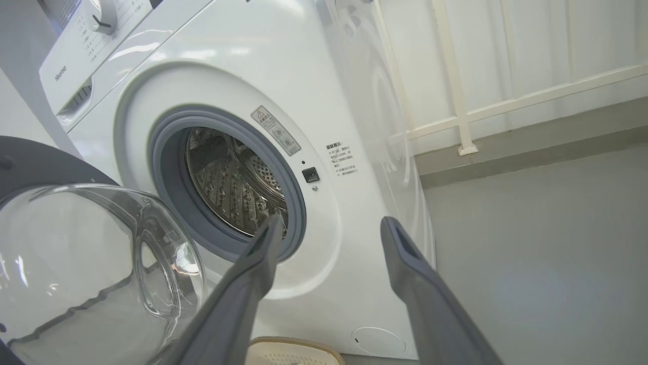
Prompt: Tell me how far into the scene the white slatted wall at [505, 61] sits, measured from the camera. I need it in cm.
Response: 89.9

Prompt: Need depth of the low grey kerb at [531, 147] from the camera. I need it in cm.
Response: 89.5

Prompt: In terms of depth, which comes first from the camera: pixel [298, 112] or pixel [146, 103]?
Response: pixel [298, 112]

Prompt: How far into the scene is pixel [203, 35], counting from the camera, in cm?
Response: 29.6

